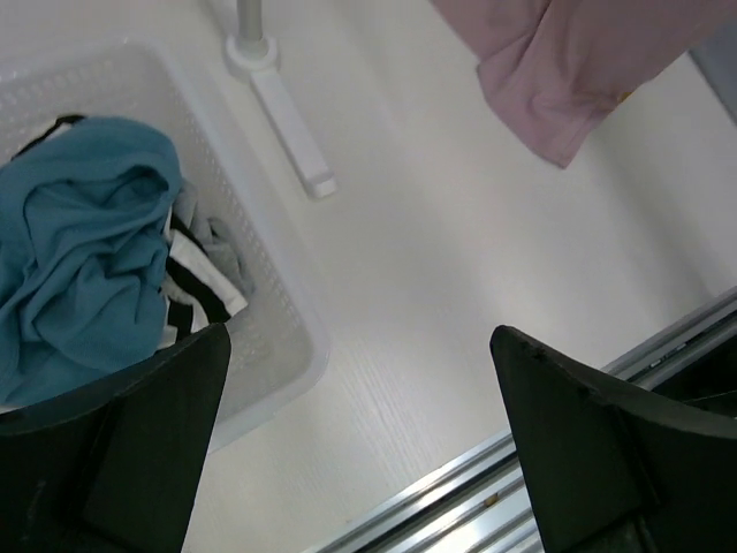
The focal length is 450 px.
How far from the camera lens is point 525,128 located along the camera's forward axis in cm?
54.6

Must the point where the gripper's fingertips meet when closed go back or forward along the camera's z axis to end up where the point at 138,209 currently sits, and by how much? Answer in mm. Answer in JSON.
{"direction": "forward", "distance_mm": 189}

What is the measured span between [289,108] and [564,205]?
338 millimetres

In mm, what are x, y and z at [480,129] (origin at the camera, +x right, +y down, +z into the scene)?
(133, -182, 539)

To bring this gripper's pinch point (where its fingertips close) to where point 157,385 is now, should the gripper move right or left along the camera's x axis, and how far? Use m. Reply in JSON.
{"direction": "left", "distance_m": 0.046}

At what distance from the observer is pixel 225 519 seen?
40.7 cm

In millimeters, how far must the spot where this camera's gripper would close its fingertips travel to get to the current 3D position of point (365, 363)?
314

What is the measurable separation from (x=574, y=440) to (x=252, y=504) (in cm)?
39.1

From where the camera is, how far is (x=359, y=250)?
1.581 feet

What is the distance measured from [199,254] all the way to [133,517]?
0.974 ft

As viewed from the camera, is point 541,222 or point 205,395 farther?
point 541,222

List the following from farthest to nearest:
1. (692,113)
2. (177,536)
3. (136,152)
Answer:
(692,113) > (136,152) > (177,536)

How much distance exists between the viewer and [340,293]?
468 mm

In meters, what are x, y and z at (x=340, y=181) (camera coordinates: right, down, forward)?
(-0.033, -0.110, 0.496)

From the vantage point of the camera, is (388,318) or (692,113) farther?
(692,113)

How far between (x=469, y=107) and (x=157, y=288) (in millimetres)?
408

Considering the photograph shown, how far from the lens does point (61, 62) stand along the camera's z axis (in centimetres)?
37.2

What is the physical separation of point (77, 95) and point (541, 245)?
1.613ft

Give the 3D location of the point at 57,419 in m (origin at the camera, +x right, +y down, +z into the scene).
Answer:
(-0.052, 0.023, 0.073)

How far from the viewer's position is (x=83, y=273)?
0.313m

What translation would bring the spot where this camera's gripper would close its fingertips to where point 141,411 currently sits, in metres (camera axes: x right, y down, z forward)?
(-0.046, 0.008, -0.057)

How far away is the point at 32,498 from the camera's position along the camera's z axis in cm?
6.3

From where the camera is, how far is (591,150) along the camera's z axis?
55.8cm

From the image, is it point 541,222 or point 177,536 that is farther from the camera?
point 541,222

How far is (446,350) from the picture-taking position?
0.472 meters

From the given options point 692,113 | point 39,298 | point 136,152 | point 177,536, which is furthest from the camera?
point 692,113

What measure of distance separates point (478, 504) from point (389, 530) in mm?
92
